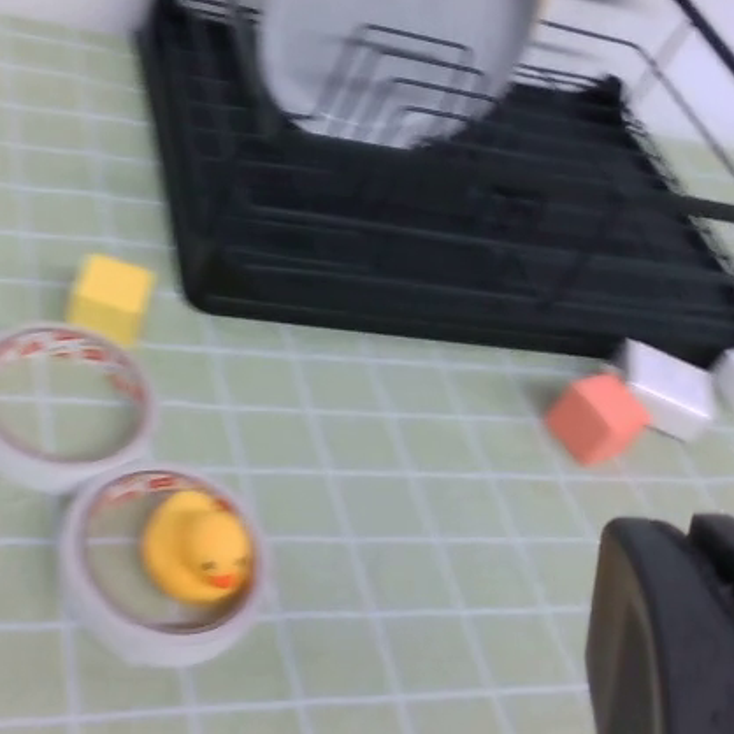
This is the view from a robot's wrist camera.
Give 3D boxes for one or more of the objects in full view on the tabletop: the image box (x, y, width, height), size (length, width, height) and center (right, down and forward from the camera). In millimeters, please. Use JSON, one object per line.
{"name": "yellow block", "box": [65, 255, 90, 91], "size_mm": [38, 33, 39], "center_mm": [-136, -29, 546]}

